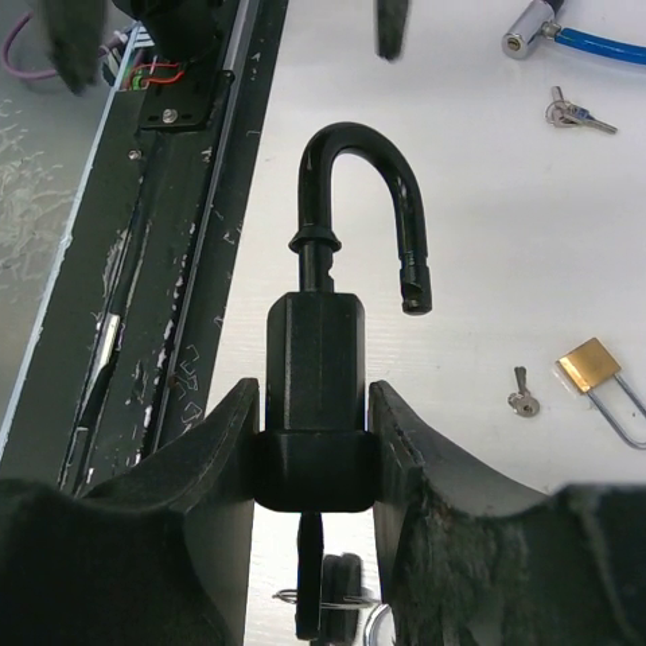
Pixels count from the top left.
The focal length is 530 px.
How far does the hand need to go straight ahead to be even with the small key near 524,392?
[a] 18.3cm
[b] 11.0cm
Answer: b
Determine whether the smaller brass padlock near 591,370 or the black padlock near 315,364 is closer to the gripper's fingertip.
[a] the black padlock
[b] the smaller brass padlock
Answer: a
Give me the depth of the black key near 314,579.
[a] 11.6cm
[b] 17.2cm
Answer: a
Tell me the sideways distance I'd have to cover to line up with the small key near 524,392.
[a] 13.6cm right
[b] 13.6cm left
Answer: a
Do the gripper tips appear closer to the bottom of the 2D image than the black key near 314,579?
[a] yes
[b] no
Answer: b
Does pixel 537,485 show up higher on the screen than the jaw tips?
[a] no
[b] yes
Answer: a
